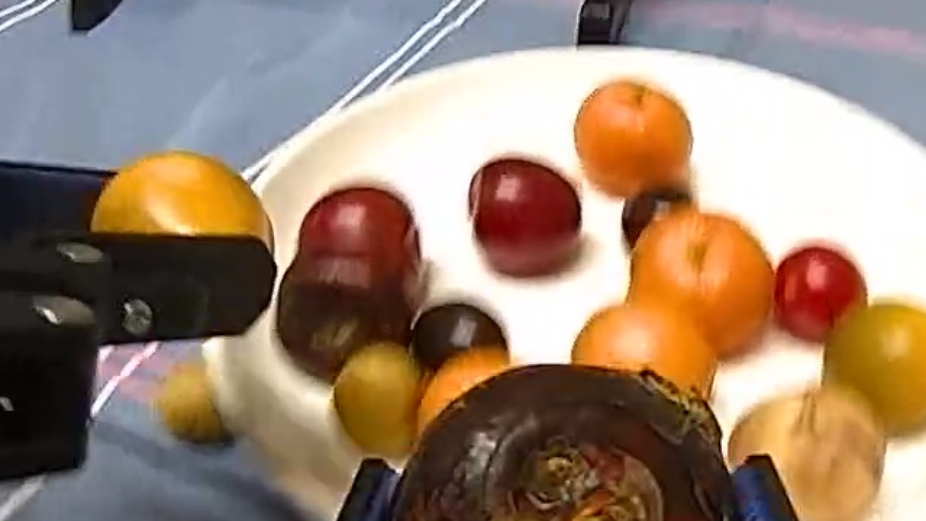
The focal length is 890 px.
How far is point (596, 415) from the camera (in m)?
0.107
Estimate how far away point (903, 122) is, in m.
0.372
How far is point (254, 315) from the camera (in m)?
0.153
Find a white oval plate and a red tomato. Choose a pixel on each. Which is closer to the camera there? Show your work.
White oval plate: pixel (789, 156), depth ≈ 33.9 cm
Red tomato: pixel (820, 280), depth ≈ 26.1 cm
Compare the depths: 26.1 < 33.9
Closer: red tomato
